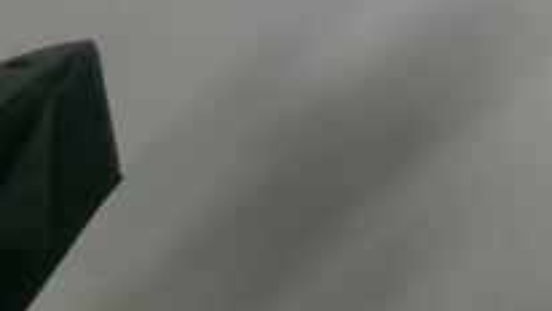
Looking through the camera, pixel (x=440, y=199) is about 0.136 metres away.
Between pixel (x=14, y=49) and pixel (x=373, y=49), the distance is 0.076 metres.
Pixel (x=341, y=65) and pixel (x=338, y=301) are 0.058 metres apart.
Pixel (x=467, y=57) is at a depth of 0.125 metres.
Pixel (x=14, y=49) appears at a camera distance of 0.130 metres.
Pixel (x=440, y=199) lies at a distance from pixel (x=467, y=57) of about 0.035 metres.
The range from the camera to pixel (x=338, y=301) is 0.145 metres.
